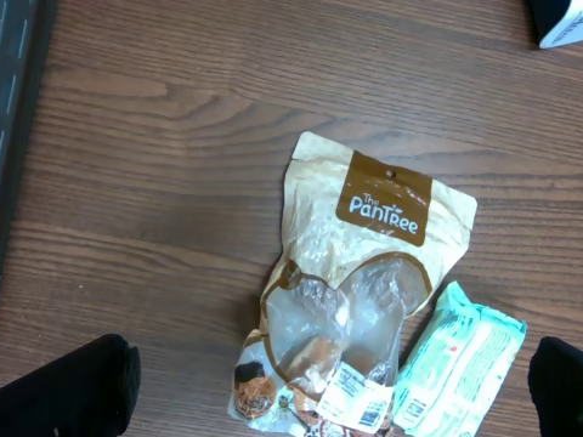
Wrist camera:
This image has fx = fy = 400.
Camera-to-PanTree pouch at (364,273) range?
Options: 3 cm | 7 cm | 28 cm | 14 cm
28 cm

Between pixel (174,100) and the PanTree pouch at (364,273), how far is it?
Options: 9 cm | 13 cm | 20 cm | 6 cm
20 cm

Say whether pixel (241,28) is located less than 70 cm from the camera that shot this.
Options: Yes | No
Yes

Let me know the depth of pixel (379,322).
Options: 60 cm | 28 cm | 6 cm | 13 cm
28 cm

